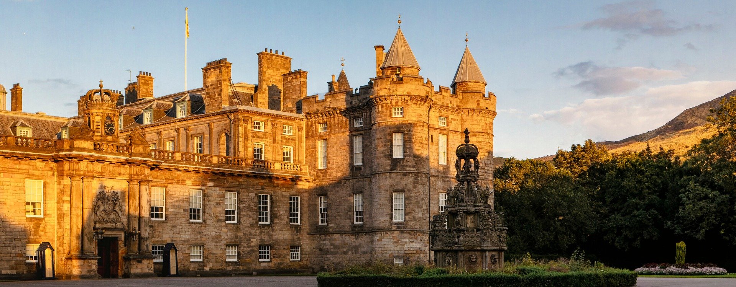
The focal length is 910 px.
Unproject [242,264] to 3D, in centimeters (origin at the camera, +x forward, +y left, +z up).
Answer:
(5244, 723, -695)

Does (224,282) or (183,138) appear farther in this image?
(183,138)

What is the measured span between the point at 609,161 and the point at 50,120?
40.0m

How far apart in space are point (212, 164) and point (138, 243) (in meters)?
6.87

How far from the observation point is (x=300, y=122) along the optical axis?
5694 cm

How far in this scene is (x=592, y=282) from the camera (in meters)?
30.2

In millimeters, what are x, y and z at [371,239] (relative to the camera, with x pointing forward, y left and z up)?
(52188, -208, -5490)

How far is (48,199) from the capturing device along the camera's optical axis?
1721 inches

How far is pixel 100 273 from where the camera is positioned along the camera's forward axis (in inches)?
1799

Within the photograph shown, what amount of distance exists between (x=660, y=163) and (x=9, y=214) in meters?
42.3

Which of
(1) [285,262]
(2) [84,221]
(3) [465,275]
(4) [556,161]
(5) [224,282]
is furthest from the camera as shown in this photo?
(4) [556,161]

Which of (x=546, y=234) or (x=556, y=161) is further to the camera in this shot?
(x=556, y=161)

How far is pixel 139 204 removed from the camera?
46531 millimetres

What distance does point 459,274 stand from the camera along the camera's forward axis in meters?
28.7

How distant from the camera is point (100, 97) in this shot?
4619 centimetres

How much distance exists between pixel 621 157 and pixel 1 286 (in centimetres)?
4558

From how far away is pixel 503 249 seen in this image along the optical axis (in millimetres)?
32125

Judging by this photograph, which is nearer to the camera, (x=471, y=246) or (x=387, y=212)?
(x=471, y=246)

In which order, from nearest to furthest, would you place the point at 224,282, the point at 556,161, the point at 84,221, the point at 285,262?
the point at 224,282, the point at 84,221, the point at 285,262, the point at 556,161

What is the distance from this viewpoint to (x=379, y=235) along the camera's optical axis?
51.3 m

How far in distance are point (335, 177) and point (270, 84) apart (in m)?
8.37

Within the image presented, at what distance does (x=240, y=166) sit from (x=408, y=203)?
32.7ft

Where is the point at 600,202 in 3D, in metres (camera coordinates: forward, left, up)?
(65.56, -16.70, -4.23)
